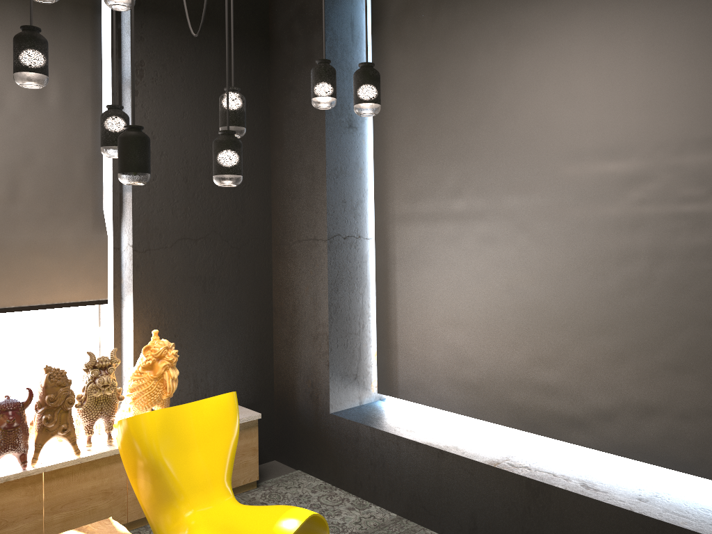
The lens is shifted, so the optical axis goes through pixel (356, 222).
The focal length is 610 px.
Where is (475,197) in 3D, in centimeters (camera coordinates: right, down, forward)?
(75, -16, 389)

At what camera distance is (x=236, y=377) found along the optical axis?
458 cm

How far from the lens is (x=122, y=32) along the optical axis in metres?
4.20

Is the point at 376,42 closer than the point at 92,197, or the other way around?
the point at 92,197

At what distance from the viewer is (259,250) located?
4738mm

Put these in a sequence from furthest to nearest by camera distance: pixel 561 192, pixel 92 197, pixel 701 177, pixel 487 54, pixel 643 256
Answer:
pixel 92 197, pixel 487 54, pixel 561 192, pixel 643 256, pixel 701 177

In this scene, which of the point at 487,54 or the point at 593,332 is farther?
the point at 487,54

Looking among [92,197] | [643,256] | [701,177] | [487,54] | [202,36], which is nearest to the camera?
[701,177]

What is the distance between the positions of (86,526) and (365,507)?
1.66 meters

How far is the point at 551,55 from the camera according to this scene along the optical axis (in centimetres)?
349

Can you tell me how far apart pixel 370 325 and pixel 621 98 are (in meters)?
2.34

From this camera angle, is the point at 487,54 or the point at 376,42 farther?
the point at 376,42

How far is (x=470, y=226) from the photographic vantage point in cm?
391

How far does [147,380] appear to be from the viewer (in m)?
3.64

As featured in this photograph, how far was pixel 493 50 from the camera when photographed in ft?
12.4

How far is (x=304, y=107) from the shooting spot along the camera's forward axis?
4.51 meters

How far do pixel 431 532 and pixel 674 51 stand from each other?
2.91m

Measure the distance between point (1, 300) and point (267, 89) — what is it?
237 centimetres

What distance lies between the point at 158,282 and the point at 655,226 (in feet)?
10.1

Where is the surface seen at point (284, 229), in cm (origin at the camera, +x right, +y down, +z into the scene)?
(-54, 5, 469)

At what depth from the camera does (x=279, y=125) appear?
4745 mm

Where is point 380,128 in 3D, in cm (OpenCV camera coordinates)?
(18, -69, 453)

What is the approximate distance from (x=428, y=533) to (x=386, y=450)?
53 cm
